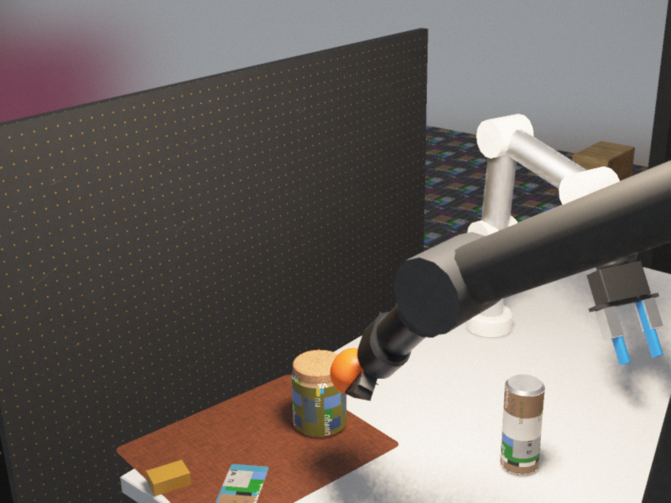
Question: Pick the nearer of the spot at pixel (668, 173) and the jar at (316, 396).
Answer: The spot at pixel (668, 173).

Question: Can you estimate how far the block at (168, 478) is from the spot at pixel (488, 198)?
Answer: About 70 cm.

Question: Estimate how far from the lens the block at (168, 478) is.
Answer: About 121 cm.

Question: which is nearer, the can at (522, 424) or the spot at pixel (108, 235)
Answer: The can at (522, 424).

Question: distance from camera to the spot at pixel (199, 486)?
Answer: About 123 cm.

